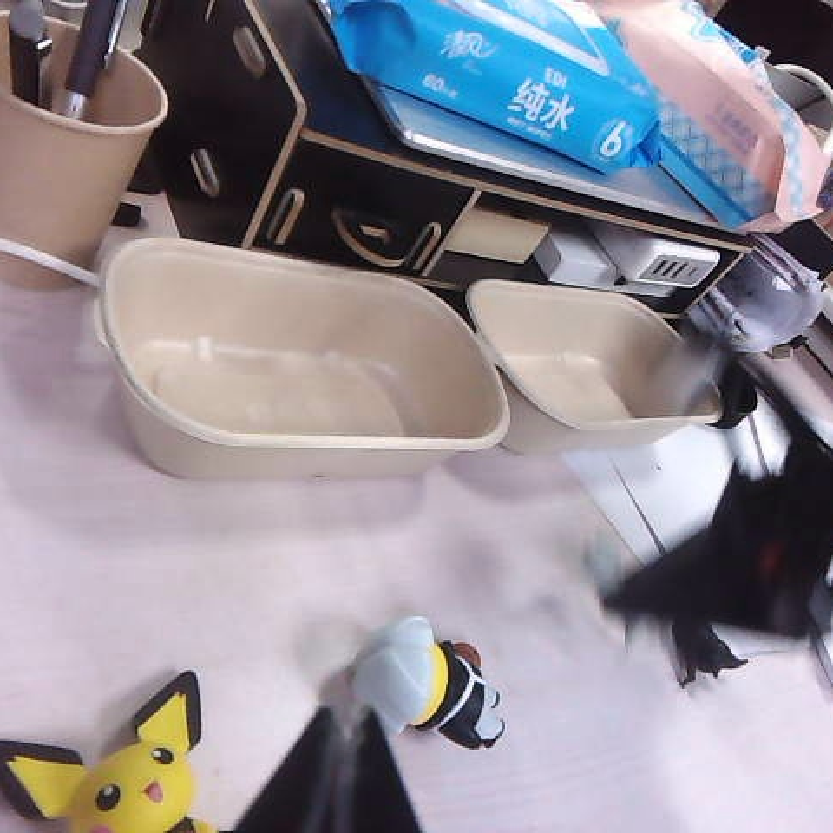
Question: Please indicate whether the gripper jaws are to the right or left of the blue wipes pack at <509, 78> in the image.
Answer: left

Question: Going by the photo, to move the blue wipes pack at <509, 78> to where the black desk organiser at <363, 193> is, would you go right or left?
Answer: left

